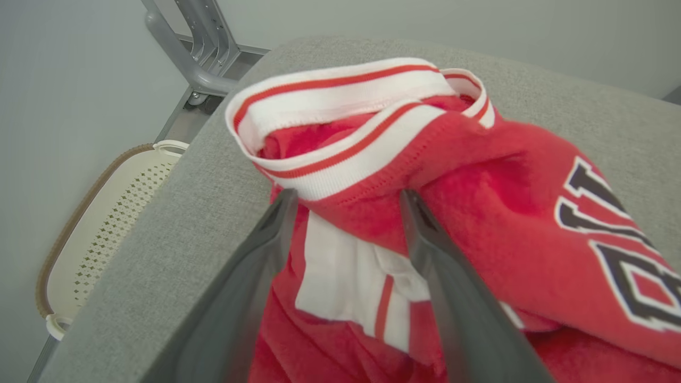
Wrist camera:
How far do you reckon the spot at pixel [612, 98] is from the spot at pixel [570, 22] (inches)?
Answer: Around 12.0 inches, point to point.
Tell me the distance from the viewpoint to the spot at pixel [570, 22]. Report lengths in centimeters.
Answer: It's about 36.9 centimeters away.
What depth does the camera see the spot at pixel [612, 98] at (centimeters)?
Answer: Around 17.5 centimeters.
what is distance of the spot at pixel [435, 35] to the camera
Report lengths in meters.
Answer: Estimated at 0.454 meters.
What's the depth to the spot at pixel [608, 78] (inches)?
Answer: Depth: 16.4 inches.
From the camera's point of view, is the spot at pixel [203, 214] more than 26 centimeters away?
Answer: nope
